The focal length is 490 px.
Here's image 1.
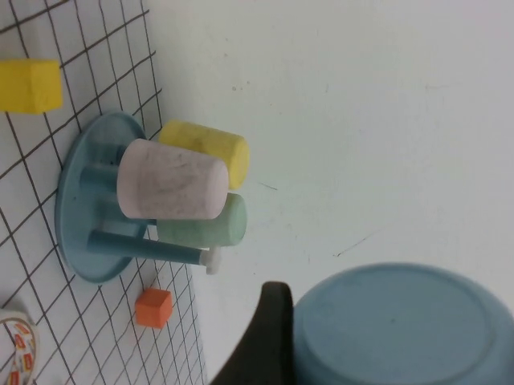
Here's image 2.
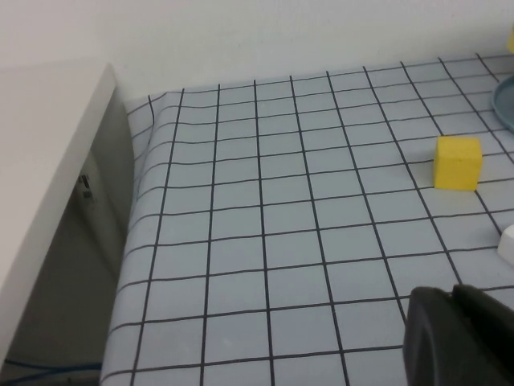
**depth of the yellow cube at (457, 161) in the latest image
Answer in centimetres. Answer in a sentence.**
The depth of the yellow cube at (457, 161) in the latest image is 45.0cm.

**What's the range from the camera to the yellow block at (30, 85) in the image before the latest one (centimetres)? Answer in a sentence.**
Relative to the camera, the yellow block at (30, 85) in the image before the latest one sits at a depth of 37.0cm.

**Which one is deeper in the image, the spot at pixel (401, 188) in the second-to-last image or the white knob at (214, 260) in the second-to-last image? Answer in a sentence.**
Checking the white knob at (214, 260) in the second-to-last image against the spot at pixel (401, 188) in the second-to-last image, the farther from the camera turns out to be the spot at pixel (401, 188) in the second-to-last image.

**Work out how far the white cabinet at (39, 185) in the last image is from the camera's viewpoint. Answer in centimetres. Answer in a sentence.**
From where the picture was taken, the white cabinet at (39, 185) in the last image is about 46.4cm away.

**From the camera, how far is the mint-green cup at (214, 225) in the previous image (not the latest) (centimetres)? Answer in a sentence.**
Seen from the camera, the mint-green cup at (214, 225) in the previous image (not the latest) lies at a depth of 53.1cm.

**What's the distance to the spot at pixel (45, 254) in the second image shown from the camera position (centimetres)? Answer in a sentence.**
The distance between the lens and the spot at pixel (45, 254) in the second image shown is 43.6cm.

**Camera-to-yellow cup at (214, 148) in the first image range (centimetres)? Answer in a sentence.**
Measured from the camera, the yellow cup at (214, 148) in the first image is 52.4cm away.

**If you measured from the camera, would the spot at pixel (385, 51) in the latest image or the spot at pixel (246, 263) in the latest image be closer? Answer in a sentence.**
Of the spot at pixel (385, 51) in the latest image and the spot at pixel (246, 263) in the latest image, the camera is closer to the spot at pixel (246, 263) in the latest image.

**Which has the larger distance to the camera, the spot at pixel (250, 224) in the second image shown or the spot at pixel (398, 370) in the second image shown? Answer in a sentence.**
Comparing the spot at pixel (398, 370) in the second image shown and the spot at pixel (250, 224) in the second image shown, the more distant object is the spot at pixel (250, 224) in the second image shown.

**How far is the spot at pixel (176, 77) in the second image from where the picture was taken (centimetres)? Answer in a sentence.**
The estimated depth of the spot at pixel (176, 77) in the second image from the camera is 69.6cm.

